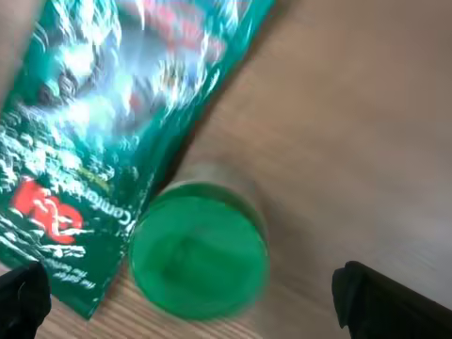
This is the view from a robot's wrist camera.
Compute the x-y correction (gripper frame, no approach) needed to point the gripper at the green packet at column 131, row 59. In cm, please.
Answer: left: 4.0 / up: 5.0
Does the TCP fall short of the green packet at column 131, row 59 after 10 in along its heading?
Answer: No.
